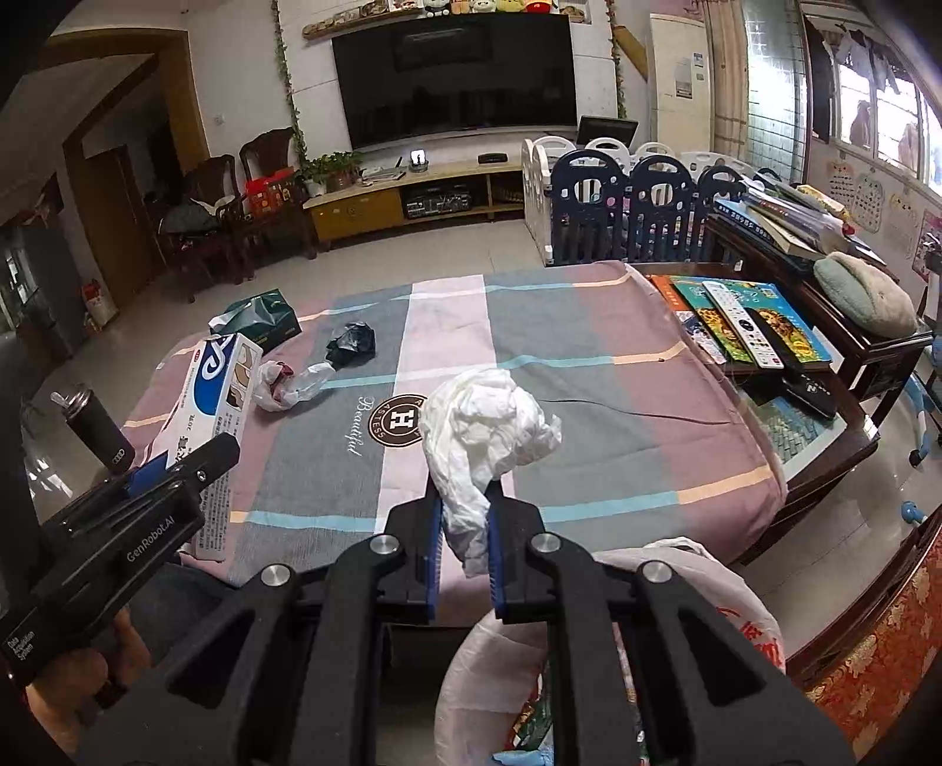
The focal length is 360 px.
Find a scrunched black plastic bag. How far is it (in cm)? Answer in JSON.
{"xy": [352, 344], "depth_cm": 49.0}
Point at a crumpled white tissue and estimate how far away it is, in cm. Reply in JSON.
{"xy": [483, 423], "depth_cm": 11.4}
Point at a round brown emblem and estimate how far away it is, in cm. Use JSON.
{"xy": [401, 419], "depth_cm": 41.4}
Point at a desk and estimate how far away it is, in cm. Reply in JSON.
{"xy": [619, 412], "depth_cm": 38.0}
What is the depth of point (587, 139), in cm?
212.8
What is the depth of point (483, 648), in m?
0.218
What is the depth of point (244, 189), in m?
2.236
